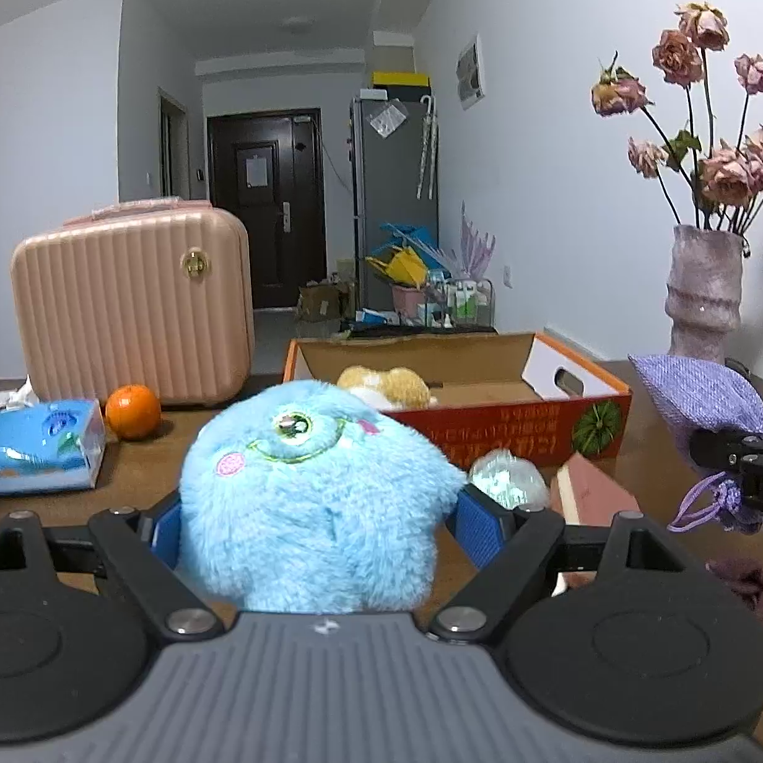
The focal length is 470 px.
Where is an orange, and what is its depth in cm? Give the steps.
Pixel: (132, 412)
Edges: (132, 384), (132, 440)
Size in the image = 440 - 384 = 56 px
Actual size ≈ 6.0 cm
Depth = focal length * actual size / size in the image = 470 * 6.0 / 56 = 50.4 cm
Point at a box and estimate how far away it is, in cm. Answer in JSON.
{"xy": [514, 384], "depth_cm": 59.2}
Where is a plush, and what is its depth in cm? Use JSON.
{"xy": [315, 504], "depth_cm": 11.7}
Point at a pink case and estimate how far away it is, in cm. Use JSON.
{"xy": [139, 292], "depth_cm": 49.6}
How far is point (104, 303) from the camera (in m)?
0.496
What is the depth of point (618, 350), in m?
1.105
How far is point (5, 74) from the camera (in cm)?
204.3
